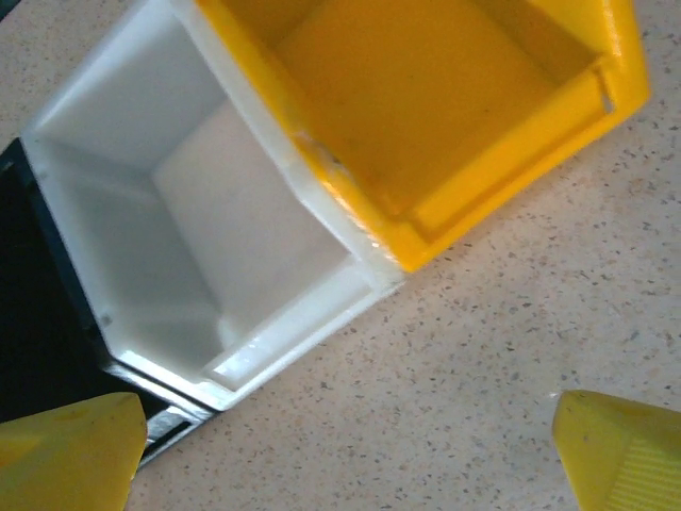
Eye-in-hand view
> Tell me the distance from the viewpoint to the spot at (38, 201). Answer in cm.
It's roughly 20.9 centimeters from the lens.
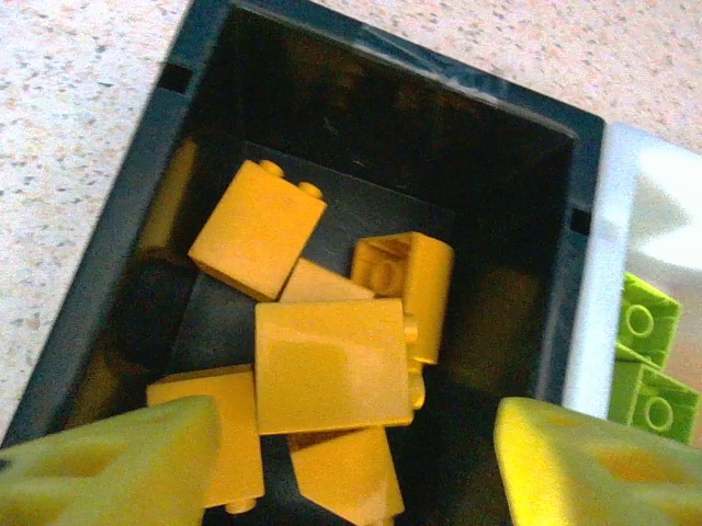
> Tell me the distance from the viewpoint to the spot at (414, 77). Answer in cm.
It's roughly 11.6 centimeters from the lens.
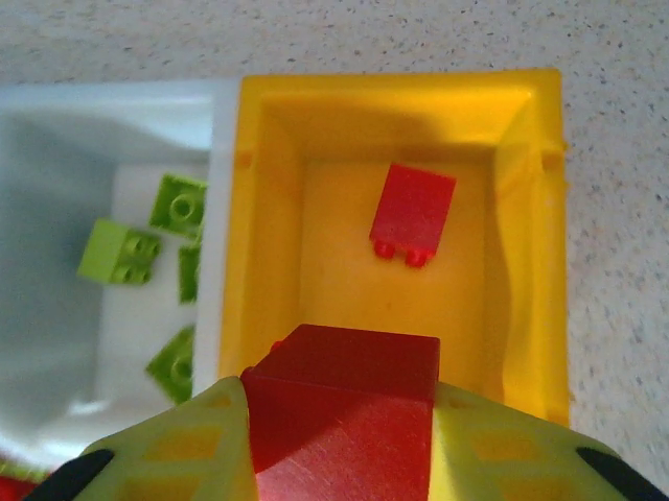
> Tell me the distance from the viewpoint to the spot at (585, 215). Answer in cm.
It's roughly 21.1 centimeters from the lens.
